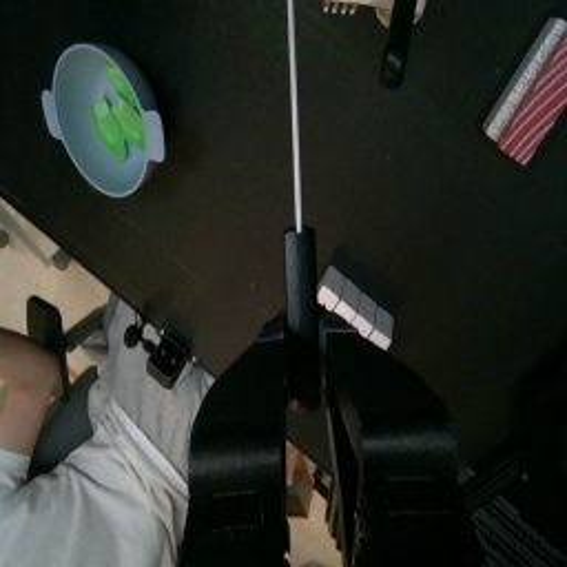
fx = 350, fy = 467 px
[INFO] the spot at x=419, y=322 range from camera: 39 cm
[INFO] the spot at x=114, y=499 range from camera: 77 cm
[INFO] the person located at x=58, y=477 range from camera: 78 cm
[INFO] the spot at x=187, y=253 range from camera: 46 cm
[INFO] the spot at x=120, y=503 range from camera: 77 cm
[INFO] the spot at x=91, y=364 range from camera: 98 cm
